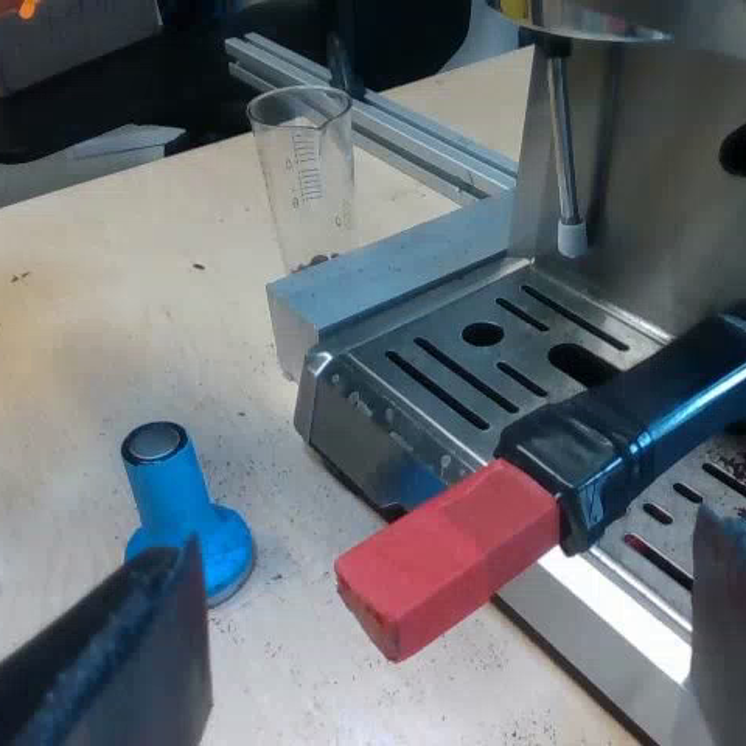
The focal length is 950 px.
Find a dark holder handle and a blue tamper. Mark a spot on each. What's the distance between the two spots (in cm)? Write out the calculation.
Dark holder handle: at (675, 389), depth ≈ 22.7 cm
Blue tamper: at (179, 513), depth ≈ 36.0 cm
Gap in the image plane ≈ 16.1 cm
Depth gap = 36.0 - 22.7 = 13.3 cm
Straight-line distance = sqrt(gap in the image plane^2 + depth gap^2) = sqrt(16.1^2 + 13.3^2) = 20.9 cm
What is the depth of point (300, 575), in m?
0.388
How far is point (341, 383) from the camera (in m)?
0.399
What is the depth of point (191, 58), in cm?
109.3
